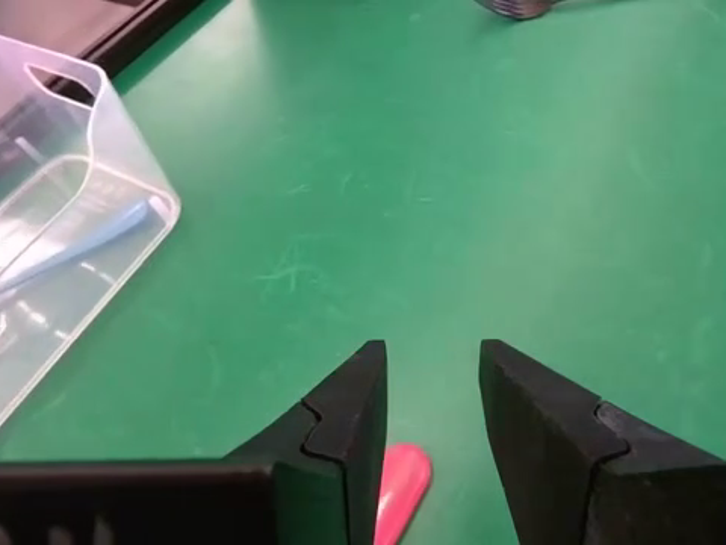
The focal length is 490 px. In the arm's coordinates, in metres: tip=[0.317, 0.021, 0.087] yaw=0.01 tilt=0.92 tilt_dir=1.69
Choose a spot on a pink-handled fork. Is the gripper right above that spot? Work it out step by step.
Pink-handled fork: pixel (403, 488)
Where the gripper would land: (451, 456)
Error right in the picture ~ -0.018 m
Error up in the picture ~ -0.012 m
Picture right, in the arm's axes = (cos(yaw), sin(yaw)) = (cos(0.01), sin(0.01)) = (1.000, 0.010)
Picture up, in the arm's axes = (-sin(yaw), cos(yaw)) = (-0.010, 1.000)
Move = error right * picture right + error up * picture up = -0.018 * (1.000, 0.010) + (-0.012) * (-0.010, 1.000) = (-0.018, -0.012) m
Goal = tip + move = (0.317, 0.021) + (-0.018, -0.012) = (0.299, 0.009) m
Length of the move = sqrt((-0.018)**2 + (-0.012)**2) = 0.022 m
Lined up (within 0.02 m)? 0.022 >= 0.02, so no
